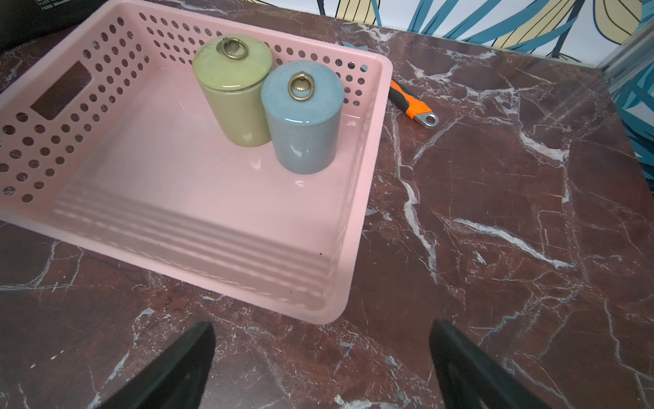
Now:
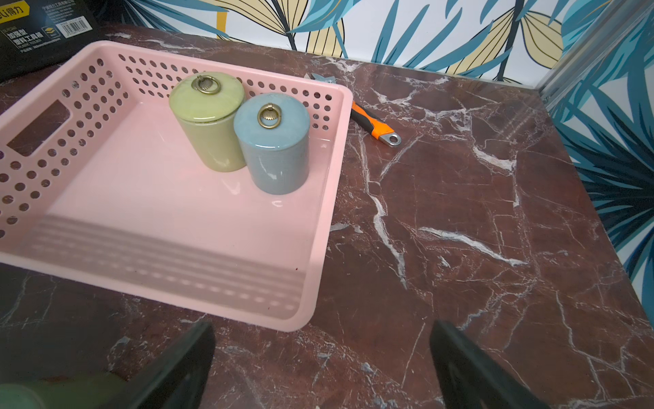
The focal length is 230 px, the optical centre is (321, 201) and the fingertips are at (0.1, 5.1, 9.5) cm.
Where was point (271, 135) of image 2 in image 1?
[301, 108]
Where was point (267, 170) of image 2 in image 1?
[294, 147]
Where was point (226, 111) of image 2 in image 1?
[253, 79]
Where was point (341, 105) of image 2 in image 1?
[378, 78]
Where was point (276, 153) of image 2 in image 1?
[305, 129]
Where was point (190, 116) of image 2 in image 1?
[214, 83]
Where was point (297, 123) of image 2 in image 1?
[330, 96]
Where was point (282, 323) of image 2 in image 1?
[310, 314]
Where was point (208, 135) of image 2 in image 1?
[232, 105]
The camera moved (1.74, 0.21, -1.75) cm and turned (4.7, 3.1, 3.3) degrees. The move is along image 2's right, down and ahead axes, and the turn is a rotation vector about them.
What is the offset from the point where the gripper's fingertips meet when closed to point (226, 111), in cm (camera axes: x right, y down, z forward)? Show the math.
In image 1: (253, 79)
Lens distortion: small
With the camera's turn undone = (253, 79) rotated by (-4.7, -3.1, -3.3) degrees = (236, 105)
Shift in x = 236 - 226 = 10 px
Pixels from centre = 236 - 321 = -85 px
Depth = (focal length · move right - pixels from centre · move ahead) / shift = (230 · 1.74 - (-85) · (-1.75)) / 10 = (400.2 - 148.75) / 10 = 251.45 / 10 = 25.1 cm
Right of the camera ≈ -10.3 cm
Down from the camera ≈ -9.1 cm
From the fingertips = (right, down, depth) - fingertips = (-10.3, -9.1, 25.1) - (0.1, 5.1, 9.5) = (-10.4, -14.2, 15.6) cm
If I closed now, would that point be between the fingertips? no
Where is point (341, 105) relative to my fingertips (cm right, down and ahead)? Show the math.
In image 1: (378, 78)
Lens distortion: small
With the camera's turn undone = (378, 78) rotated by (-4.7, -3.1, -3.3) degrees = (357, 100)
Shift in x = 357 - 341 = 16 px
Pixels from centre = 357 - 321 = 36 px
Depth = (focal length · move right - pixels from centre · move ahead) / shift = (230 · 1.74 - 36 · (-1.75)) / 16 = (400.2 - (-63)) / 16 = 463.2 / 16 = 28.9 cm
Right of the camera ≈ 2.5 cm
Down from the camera ≈ -11.2 cm
From the fingertips = (right, down, depth) - fingertips = (2.5, -11.2, 28.9) - (0.1, 5.1, 9.5) = (2.4, -16.3, 19.4) cm
If I closed now, would that point be between the fingertips? no
